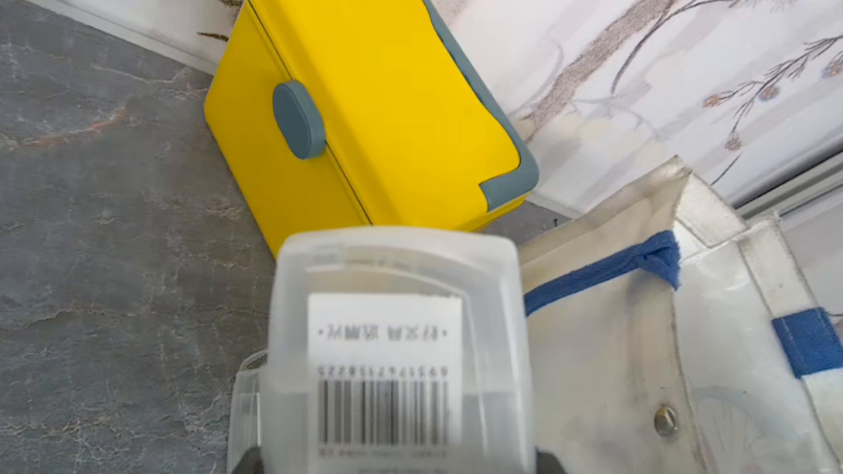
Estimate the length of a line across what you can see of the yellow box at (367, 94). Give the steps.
Actual size ≈ 19.2 cm
Opposite edges: (231, 169), (457, 45)
Size in the image = sqrt((457 - 231)^2 + (169 - 45)^2) = 258 px
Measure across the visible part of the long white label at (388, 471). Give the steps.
Actual size ≈ 2.0 cm
Opposite edges: (309, 471), (454, 471)
Size in the image = 454 - 309 = 145 px
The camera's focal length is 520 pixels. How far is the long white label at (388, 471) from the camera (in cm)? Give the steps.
Distance from the camera = focal length * actual size / size in the image = 520 * 2.0 / 145 = 7.2 cm
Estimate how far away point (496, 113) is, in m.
0.385
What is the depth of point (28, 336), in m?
0.290
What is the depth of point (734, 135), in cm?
64.1
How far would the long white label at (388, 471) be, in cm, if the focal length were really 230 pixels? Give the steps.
Distance from the camera = focal length * actual size / size in the image = 230 * 2.0 / 145 = 3.2 cm
